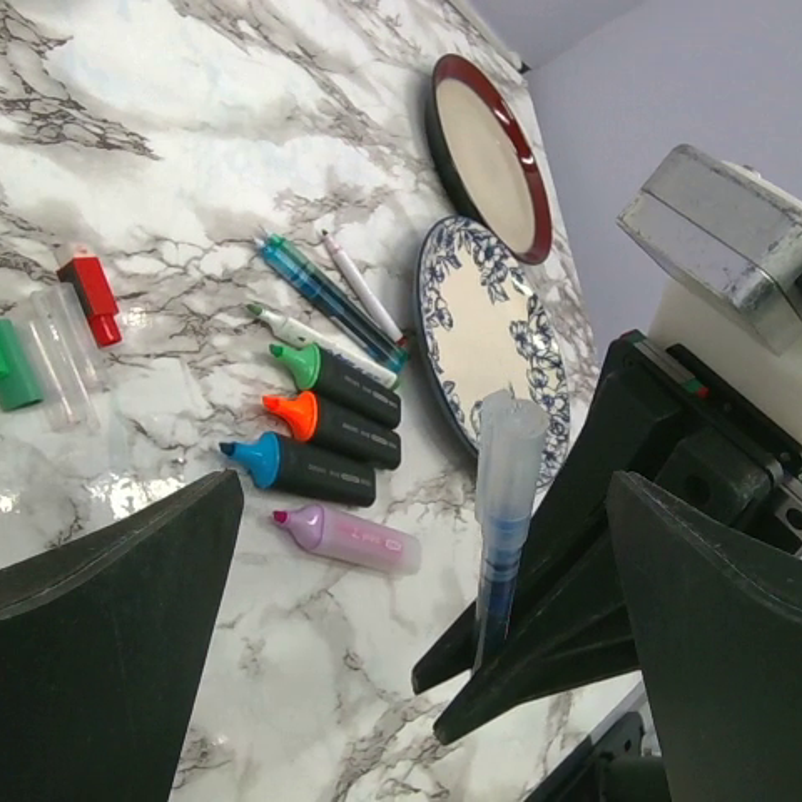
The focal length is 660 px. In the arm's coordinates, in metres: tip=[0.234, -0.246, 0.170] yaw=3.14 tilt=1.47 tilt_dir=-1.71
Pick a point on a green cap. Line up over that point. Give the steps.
Green cap: at (19, 391)
Where the gripper would land: (424, 491)
Error right in the image ≈ -0.042 m
Error up in the image ≈ 0.058 m
Image right, in the arm's axes = (cos(yaw), sin(yaw)) = (cos(3.14), sin(3.14)) = (-1.000, 0.002)
Image up, in the arm's axes = (-sin(yaw), cos(yaw)) = (-0.002, -1.000)
Move = error right × image right + error up × image up = -0.042 × (-1.000, 0.002) + 0.058 × (-0.002, -1.000) = (0.042, -0.058) m
Target = tip + move = (0.234, -0.246) + (0.042, -0.058) = (0.276, -0.304) m
Length of the move = √(0.042² + (-0.058)²) = 0.072 m
Lined up before the move (within 0.02 m)? 0.072 ≥ 0.02, so no
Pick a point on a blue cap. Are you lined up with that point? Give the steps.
Blue cap: at (259, 458)
Where the gripper would land: (424, 491)
Error right in the image ≈ 0.056 m (measured in the arm's xy plane; from this camera angle, the point appears left of the landing spot)
Error up in the image ≈ 0.069 m
Image right, in the arm's axes = (cos(yaw), sin(yaw)) = (cos(3.14), sin(3.14)) = (-1.000, 0.002)
Image up, in the arm's axes = (-sin(yaw), cos(yaw)) = (-0.002, -1.000)
Move = error right × image right + error up × image up = 0.056 × (-1.000, 0.002) + 0.069 × (-0.002, -1.000) = (-0.056, -0.069) m
Target = tip + move = (0.234, -0.246) + (-0.056, -0.069) = (0.178, -0.315) m
Length of the move = √((-0.056)² + (-0.069)²) = 0.089 m
Lined up (within 0.02 m)? 0.089 ≥ 0.02, so no
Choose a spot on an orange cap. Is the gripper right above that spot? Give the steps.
Orange cap: at (298, 410)
Where the gripper would land: (424, 491)
Error right in the image ≈ 0.073 m (measured in the arm's xy plane; from this camera angle, the point appears left of the landing spot)
Error up in the image ≈ 0.102 m
Image right, in the arm's axes = (cos(yaw), sin(yaw)) = (cos(3.14), sin(3.14)) = (-1.000, 0.002)
Image up, in the arm's axes = (-sin(yaw), cos(yaw)) = (-0.002, -1.000)
Move = error right × image right + error up × image up = 0.073 × (-1.000, 0.002) + 0.102 × (-0.002, -1.000) = (-0.073, -0.102) m
Target = tip + move = (0.234, -0.246) + (-0.073, -0.102) = (0.161, -0.348) m
Length of the move = √((-0.073)² + (-0.102)²) = 0.125 m
Lined up (within 0.02 m)? 0.125 ≥ 0.02, so no
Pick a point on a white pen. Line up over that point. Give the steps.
White pen: at (293, 333)
Where the gripper would land: (424, 491)
Error right in the image ≈ 0.066 m (measured in the arm's xy plane; from this camera angle, the point appears left of the landing spot)
Error up in the image ≈ 0.146 m
Image right, in the arm's axes = (cos(yaw), sin(yaw)) = (cos(3.14), sin(3.14)) = (-1.000, 0.002)
Image up, in the arm's axes = (-sin(yaw), cos(yaw)) = (-0.002, -1.000)
Move = error right × image right + error up × image up = 0.066 × (-1.000, 0.002) + 0.146 × (-0.002, -1.000) = (-0.066, -0.146) m
Target = tip + move = (0.234, -0.246) + (-0.066, -0.146) = (0.168, -0.392) m
Length of the move = √((-0.066)² + (-0.146)²) = 0.160 m
Lined up before the move (within 0.02 m)? 0.160 ≥ 0.02, so no
